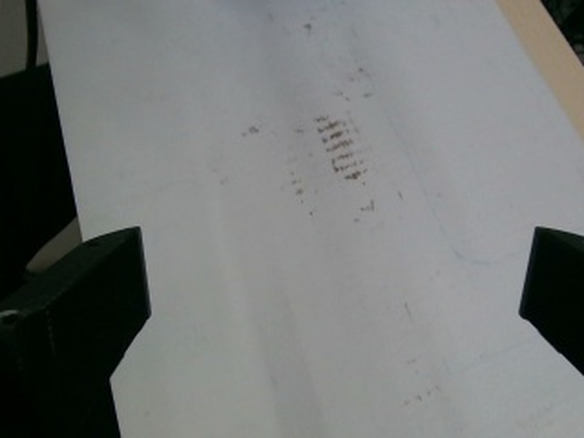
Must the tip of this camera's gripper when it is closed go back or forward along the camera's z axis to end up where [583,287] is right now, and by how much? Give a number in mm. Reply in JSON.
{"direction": "back", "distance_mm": 33}

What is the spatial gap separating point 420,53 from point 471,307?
27.5 centimetres

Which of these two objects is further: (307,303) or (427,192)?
(427,192)

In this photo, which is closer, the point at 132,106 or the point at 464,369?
the point at 464,369

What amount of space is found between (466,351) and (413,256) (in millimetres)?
90

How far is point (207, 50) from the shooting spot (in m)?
0.40

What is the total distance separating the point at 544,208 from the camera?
38.7 cm

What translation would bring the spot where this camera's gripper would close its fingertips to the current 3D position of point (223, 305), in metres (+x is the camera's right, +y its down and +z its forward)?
(-0.065, 0.061, 0.207)

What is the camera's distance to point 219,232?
33.9 centimetres

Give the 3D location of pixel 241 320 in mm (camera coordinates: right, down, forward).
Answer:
(-40, 81, 317)

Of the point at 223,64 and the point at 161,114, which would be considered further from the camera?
the point at 223,64

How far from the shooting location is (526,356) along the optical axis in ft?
1.10

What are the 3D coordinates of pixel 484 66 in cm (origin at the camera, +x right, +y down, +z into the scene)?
(21.6, -17.1, 43.9)

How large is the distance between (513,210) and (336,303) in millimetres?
202

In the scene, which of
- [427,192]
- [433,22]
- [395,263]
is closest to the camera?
[395,263]

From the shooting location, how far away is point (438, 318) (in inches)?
13.27

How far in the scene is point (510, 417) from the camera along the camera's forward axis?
12.49 inches

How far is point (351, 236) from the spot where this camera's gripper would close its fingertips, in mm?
244

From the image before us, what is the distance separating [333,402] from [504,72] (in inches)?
15.54

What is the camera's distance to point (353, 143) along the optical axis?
15.11 inches

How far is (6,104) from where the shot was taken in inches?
19.88

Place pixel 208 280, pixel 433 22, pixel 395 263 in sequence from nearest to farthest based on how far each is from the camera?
pixel 208 280, pixel 395 263, pixel 433 22

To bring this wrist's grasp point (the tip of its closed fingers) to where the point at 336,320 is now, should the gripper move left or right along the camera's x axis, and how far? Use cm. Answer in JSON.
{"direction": "right", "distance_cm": 2.6}

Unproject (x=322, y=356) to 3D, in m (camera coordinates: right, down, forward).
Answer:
(0.024, 0.110, 0.315)

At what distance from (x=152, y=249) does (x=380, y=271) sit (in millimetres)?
194

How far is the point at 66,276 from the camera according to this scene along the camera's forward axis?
0.07 metres

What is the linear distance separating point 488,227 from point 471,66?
18.9 cm
